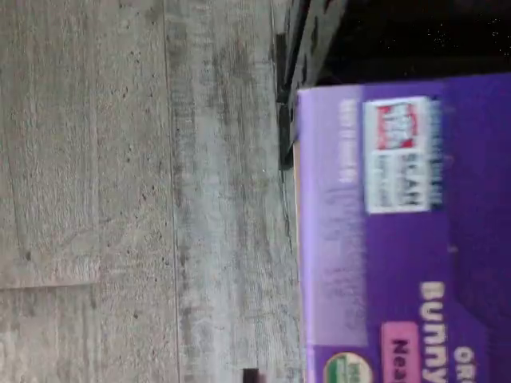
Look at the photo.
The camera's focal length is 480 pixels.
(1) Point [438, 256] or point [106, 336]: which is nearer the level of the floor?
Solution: point [106, 336]
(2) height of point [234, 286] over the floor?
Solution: about 0.000 m
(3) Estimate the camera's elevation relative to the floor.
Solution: about 0.376 m
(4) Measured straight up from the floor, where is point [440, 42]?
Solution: about 0.134 m
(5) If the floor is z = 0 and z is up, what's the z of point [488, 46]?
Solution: about 0.133 m
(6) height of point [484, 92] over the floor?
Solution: about 0.275 m
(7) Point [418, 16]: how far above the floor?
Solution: about 0.142 m
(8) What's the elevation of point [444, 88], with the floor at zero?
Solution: about 0.275 m
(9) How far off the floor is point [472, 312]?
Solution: about 0.273 m
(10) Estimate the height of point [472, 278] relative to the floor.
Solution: about 0.273 m
